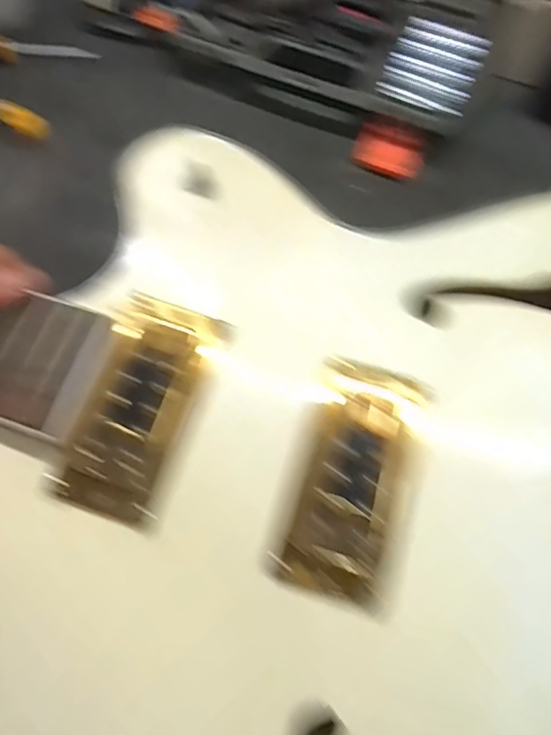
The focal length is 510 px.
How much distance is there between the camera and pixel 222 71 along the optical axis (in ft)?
1.346

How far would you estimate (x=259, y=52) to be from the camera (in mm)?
404

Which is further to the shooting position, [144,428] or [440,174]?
[440,174]

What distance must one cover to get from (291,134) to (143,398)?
297 millimetres

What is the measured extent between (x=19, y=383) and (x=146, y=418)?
53 mm

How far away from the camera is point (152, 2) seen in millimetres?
434

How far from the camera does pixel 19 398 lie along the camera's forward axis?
0.203 metres

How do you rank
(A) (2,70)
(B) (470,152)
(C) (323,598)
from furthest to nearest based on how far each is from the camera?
(A) (2,70) > (B) (470,152) > (C) (323,598)

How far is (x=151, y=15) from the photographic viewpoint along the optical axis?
1.401 feet

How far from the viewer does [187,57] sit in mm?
414

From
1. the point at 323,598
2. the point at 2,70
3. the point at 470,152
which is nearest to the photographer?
the point at 323,598

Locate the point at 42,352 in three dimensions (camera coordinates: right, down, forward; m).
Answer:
(-0.097, -0.006, 0.210)

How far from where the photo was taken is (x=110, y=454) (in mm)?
199

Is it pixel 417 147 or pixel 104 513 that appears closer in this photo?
pixel 104 513

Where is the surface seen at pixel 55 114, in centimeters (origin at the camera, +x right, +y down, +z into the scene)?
(-19.0, -21.8, 43.7)

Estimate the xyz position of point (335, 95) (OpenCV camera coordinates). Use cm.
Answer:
(4.7, -21.6, 40.4)

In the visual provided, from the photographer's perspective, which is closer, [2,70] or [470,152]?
[470,152]

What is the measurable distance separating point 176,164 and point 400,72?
0.249 metres

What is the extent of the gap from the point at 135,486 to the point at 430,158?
332mm

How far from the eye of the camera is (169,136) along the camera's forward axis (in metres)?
0.267

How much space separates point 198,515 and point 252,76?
358 mm

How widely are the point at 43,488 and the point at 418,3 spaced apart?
0.499 m

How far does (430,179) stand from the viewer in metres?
0.392
